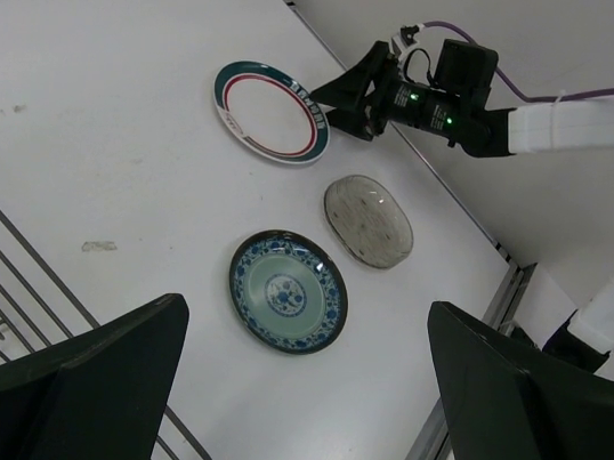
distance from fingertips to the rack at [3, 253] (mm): 358
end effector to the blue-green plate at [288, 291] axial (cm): 21.8
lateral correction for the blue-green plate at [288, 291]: left
